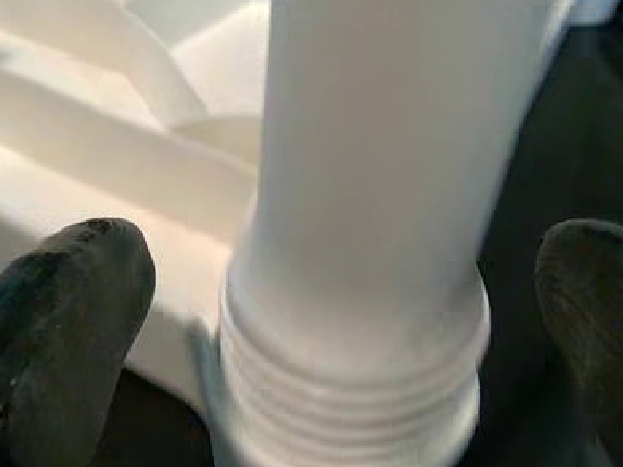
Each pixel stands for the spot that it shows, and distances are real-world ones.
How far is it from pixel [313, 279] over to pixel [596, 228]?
4.1 cm.
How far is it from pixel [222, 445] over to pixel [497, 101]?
7.9 cm.
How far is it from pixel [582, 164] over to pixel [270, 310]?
19.0 cm.
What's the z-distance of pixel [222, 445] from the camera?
12.1 cm.
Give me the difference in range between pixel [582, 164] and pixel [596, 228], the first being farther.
16.4 cm.
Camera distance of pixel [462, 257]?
10.1 cm.
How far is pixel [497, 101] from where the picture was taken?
8.5 cm.
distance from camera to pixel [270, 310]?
10.7 cm.
